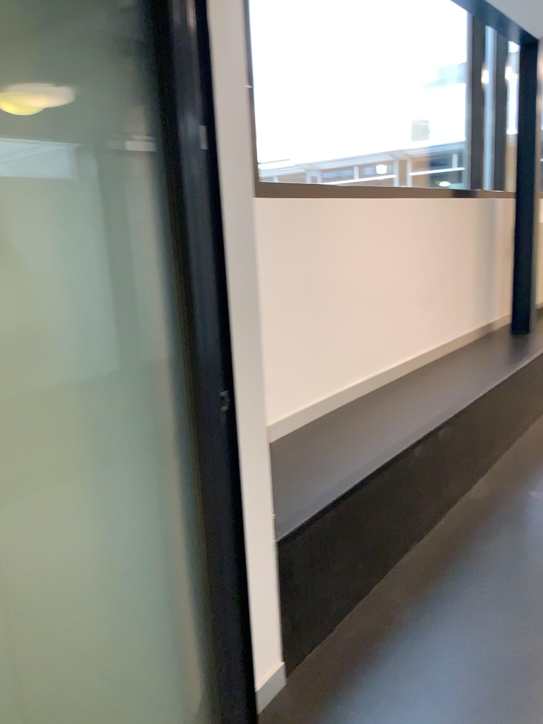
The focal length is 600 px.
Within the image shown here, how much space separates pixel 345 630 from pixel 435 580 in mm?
487

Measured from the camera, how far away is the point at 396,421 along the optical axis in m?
2.89

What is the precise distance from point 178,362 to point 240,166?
0.59 metres

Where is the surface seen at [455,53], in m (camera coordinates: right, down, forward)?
(1.35, -2.19, 4.38)

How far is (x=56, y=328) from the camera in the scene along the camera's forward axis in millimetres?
1189

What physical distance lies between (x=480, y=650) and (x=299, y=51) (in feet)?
12.3

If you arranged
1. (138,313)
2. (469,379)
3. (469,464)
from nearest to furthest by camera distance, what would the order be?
(138,313), (469,464), (469,379)

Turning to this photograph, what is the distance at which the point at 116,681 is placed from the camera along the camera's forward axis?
139 cm

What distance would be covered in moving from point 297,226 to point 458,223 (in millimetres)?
2003

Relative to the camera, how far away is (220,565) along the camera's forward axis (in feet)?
4.93

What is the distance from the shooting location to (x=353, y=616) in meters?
2.20

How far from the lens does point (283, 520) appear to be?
1960 mm

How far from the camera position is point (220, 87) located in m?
1.49

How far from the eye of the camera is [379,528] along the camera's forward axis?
244 centimetres

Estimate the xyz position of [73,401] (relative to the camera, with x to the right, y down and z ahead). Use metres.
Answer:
(-0.40, 0.10, 1.24)

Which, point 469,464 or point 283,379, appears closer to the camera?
point 283,379

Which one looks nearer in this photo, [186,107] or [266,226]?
[186,107]

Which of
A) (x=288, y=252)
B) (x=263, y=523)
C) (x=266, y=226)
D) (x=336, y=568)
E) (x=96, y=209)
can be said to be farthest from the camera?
(x=288, y=252)

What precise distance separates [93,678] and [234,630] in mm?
350

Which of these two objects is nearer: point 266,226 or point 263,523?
point 263,523

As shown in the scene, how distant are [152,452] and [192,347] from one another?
0.28m

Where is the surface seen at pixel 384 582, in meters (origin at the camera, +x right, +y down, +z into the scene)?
(0.46, 0.91, 2.40)

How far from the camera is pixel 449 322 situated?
4352mm
